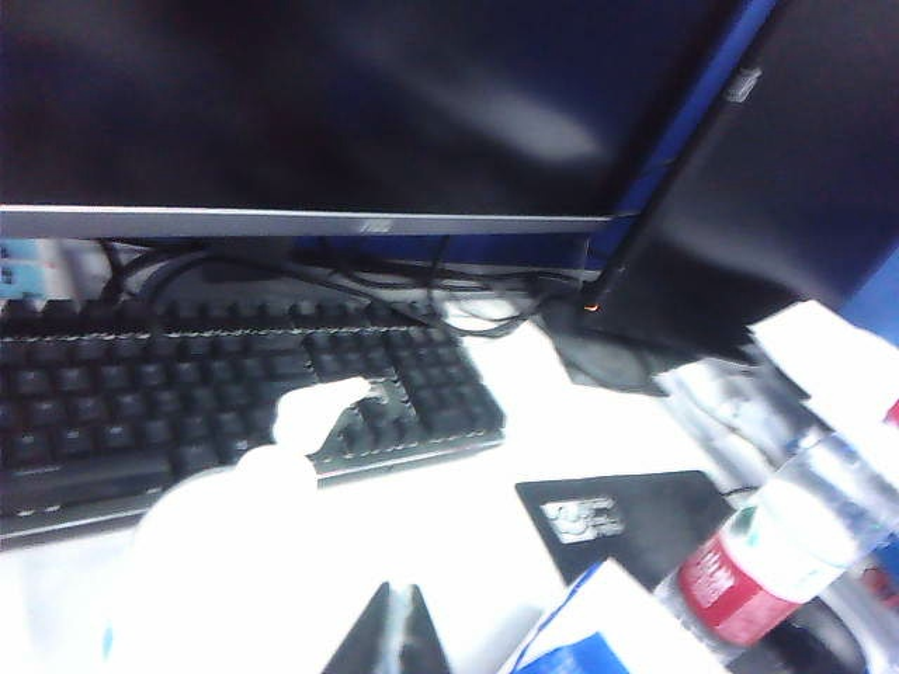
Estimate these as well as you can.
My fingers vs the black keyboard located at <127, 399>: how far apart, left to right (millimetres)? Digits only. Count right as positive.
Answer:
-171
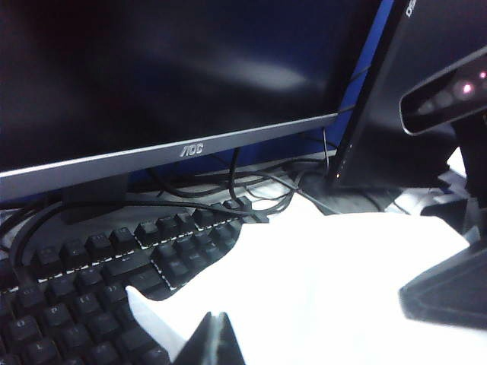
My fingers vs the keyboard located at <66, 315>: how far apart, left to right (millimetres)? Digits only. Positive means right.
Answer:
-110
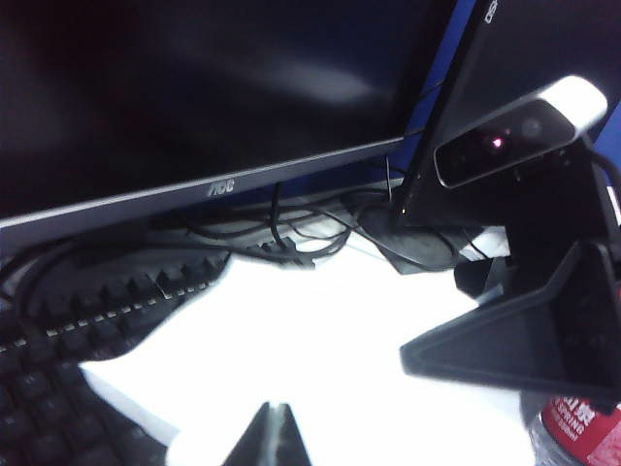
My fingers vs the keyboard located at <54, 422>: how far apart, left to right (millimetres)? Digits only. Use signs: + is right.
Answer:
-131
